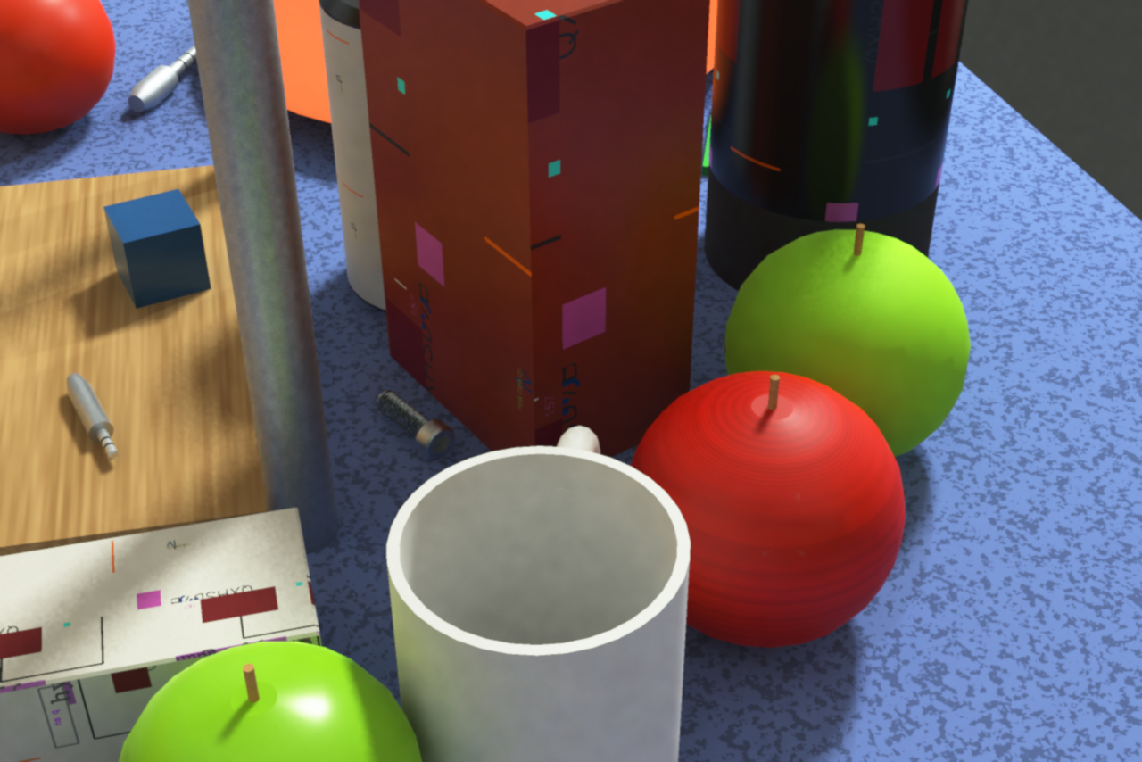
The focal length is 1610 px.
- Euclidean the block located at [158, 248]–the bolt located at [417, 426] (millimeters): 124
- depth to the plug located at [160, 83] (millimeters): 731
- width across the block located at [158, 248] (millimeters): 33
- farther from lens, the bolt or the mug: bolt
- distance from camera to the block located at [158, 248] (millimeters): 578
